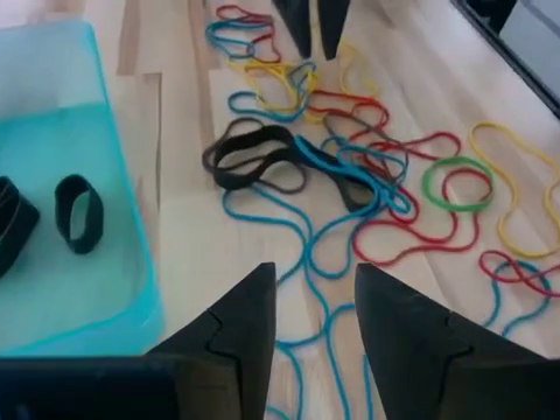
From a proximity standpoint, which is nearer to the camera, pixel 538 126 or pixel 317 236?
pixel 317 236

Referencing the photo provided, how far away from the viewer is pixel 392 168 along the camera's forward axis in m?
0.300

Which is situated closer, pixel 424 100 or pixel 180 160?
pixel 180 160

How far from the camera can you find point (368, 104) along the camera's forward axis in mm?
347

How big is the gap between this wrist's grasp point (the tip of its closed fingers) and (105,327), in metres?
0.104

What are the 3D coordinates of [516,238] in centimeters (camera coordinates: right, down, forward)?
(16.8, 2.0, 26.5)

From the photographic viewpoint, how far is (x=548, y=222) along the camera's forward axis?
0.275m

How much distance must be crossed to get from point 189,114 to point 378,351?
286mm

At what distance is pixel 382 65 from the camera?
0.388 metres

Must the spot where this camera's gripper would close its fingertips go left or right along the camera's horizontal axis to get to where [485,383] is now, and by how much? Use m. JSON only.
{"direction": "right", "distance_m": 0.017}

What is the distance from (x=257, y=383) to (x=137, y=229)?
8.14 inches

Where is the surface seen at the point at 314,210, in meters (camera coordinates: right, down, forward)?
(0.025, 0.000, 0.272)

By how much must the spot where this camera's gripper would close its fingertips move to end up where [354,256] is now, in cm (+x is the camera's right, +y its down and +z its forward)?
(3.8, 1.1, 14.1)

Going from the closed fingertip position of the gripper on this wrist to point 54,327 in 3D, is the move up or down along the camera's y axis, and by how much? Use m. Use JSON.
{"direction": "down", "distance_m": 0.047}

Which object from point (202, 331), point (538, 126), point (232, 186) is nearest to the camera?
point (202, 331)

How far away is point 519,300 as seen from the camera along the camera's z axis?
23.6cm

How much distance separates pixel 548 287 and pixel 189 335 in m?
0.261

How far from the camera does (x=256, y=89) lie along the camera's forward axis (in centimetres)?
35.4

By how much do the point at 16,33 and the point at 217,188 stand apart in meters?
0.185

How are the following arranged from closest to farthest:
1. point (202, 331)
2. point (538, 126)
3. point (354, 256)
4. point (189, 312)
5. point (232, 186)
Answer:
point (202, 331)
point (189, 312)
point (354, 256)
point (232, 186)
point (538, 126)

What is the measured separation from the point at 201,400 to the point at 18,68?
347 mm

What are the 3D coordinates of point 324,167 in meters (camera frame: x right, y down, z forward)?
(0.033, -0.031, 0.278)

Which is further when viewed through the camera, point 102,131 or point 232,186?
point 102,131

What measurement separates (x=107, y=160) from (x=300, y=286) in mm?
178

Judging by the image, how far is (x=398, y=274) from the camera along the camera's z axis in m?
0.243

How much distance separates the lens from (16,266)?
0.235m

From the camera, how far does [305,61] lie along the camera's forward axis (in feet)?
1.263
